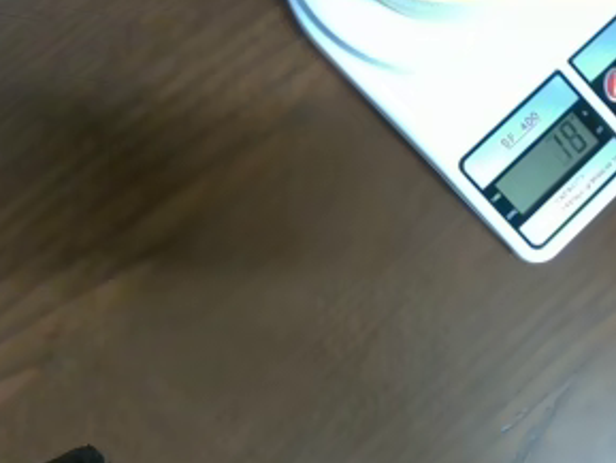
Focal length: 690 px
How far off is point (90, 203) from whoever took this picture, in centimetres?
Relative to the camera, point (90, 203) sits at a depth of 36.1 cm.
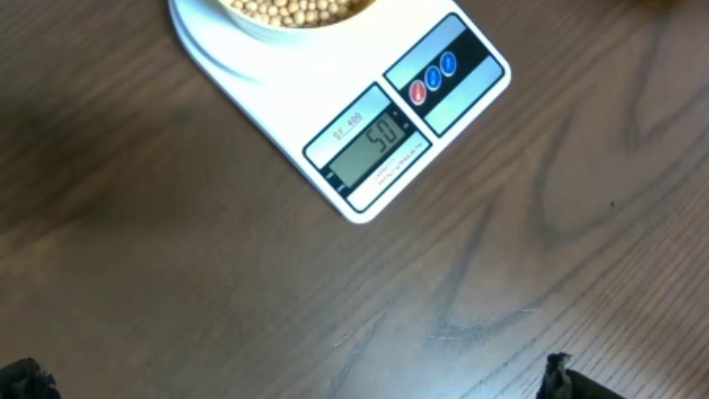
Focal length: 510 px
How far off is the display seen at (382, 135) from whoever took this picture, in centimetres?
Relative to the camera, the display seen at (382, 135) sits at a depth of 33.3 cm.
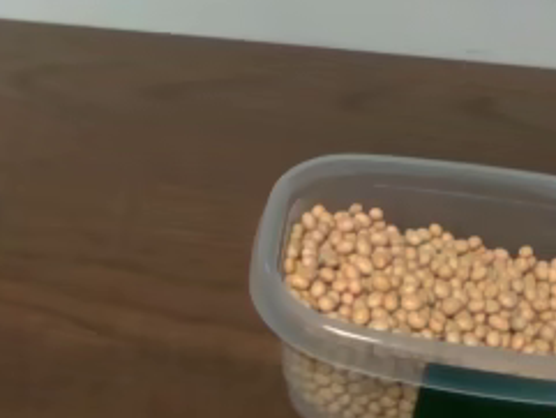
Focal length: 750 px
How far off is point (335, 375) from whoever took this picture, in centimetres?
Relative to the camera, point (335, 375) sits at a depth of 26.4 cm.
